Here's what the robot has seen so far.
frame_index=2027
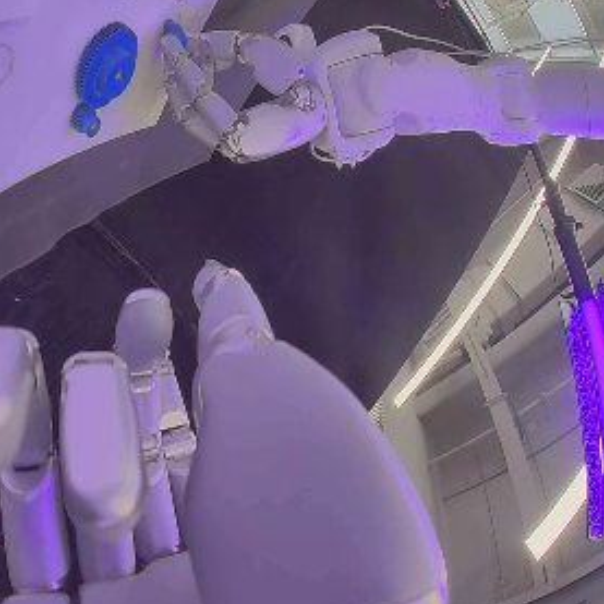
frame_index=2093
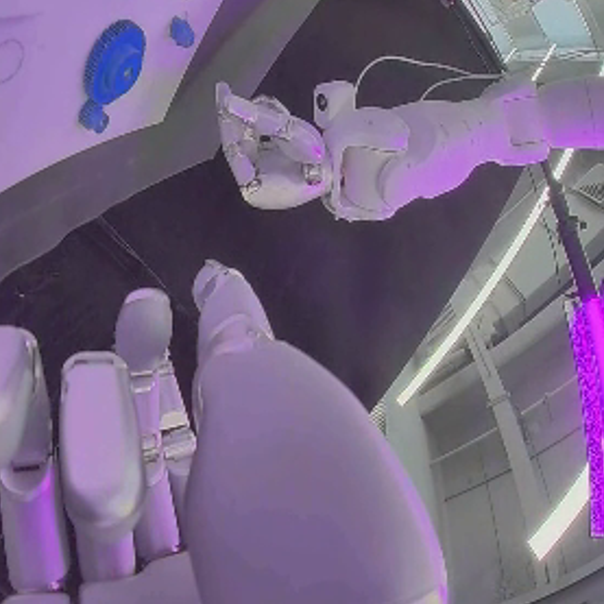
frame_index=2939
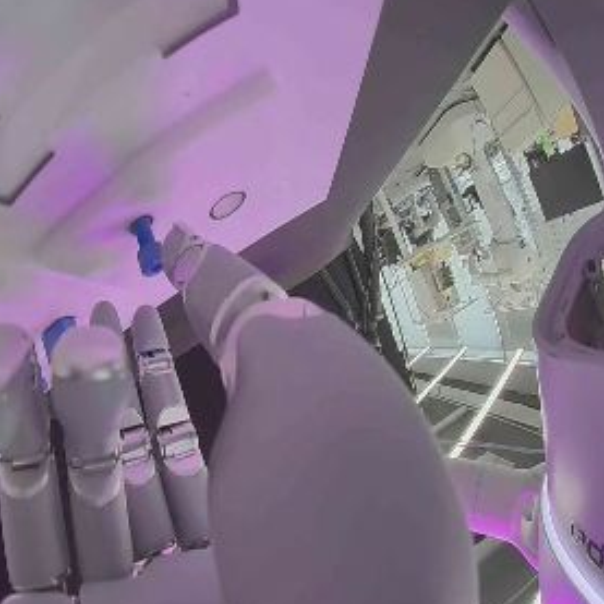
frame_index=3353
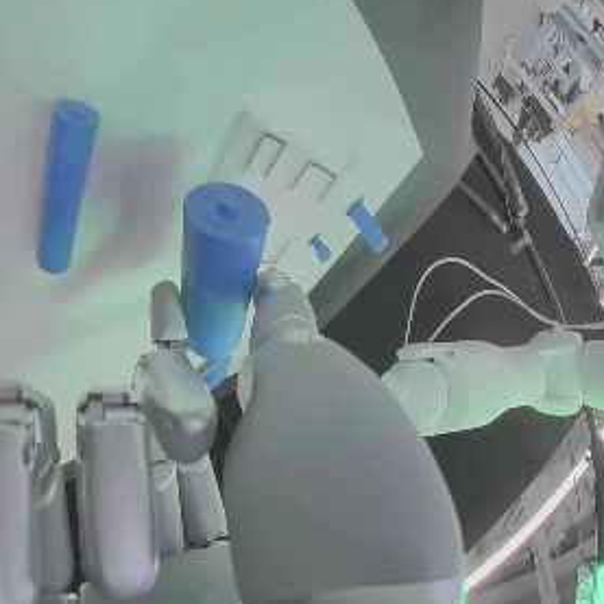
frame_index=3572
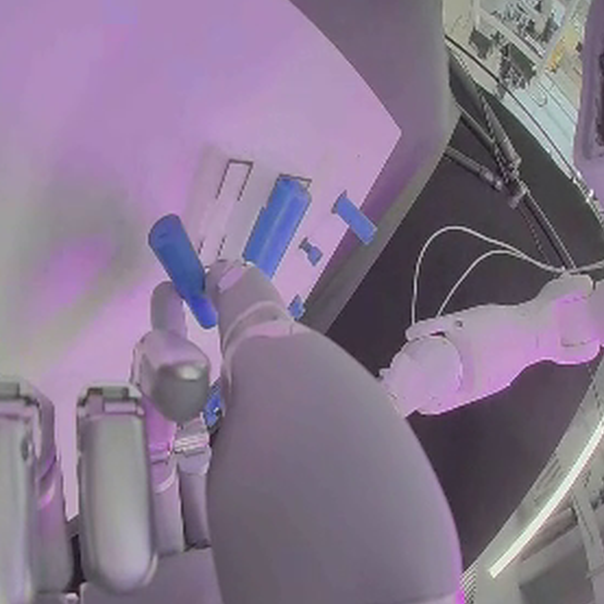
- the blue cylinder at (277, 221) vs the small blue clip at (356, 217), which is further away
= small blue clip
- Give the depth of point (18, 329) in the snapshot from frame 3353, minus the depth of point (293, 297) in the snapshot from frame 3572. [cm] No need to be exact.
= -26
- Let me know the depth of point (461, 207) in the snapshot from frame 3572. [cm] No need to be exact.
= 68
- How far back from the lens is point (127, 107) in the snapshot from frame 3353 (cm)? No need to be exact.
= 8
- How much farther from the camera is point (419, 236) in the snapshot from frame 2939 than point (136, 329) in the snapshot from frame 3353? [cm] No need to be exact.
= 315
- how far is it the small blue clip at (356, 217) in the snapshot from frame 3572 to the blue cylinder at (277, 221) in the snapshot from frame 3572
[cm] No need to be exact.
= 12
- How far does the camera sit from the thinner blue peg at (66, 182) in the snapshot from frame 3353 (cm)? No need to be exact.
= 7
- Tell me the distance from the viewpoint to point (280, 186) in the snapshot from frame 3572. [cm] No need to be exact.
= 16
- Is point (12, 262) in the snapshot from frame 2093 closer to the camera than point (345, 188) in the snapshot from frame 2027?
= yes
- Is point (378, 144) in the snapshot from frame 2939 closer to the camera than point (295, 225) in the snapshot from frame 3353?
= no
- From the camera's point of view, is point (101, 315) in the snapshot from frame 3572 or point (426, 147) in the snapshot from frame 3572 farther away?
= point (426, 147) in the snapshot from frame 3572
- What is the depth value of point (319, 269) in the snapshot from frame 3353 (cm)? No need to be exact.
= 37
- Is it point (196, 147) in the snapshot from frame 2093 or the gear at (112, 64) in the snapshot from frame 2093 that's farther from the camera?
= point (196, 147) in the snapshot from frame 2093
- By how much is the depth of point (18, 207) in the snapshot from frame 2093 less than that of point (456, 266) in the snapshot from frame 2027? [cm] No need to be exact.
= 90
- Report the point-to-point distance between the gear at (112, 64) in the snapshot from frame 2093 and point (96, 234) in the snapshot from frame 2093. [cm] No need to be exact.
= 78
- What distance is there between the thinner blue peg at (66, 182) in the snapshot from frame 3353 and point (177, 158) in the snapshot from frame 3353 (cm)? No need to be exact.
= 5
